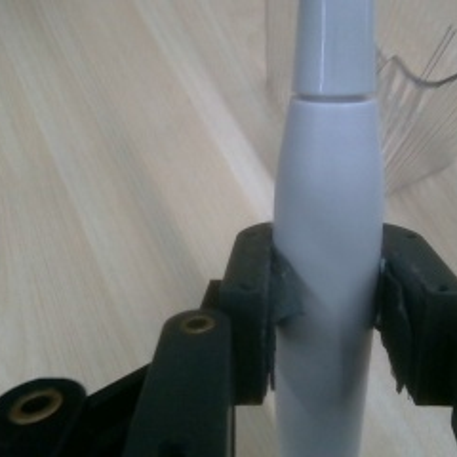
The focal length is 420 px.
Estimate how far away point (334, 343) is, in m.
0.092
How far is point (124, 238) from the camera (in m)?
0.208
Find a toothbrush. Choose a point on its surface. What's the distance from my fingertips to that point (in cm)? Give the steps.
Where the fingertips would meet: at (319, 252), depth ≈ 11.2 cm
Toothbrush: at (328, 204), depth ≈ 8.3 cm
Forward = object depth - fingertip depth = 8.3 - 11.2 = -2.9 cm
Right of the fingertips ≈ -0.1 cm
Down from the fingertips ≈ -1.1 cm
Distance = sqrt(forward^2 + right^2 + down^2) = sqrt((-2.9)^2 + (-0.1)^2 + (-1.1)^2) = 3.1 cm
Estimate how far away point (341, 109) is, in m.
0.079
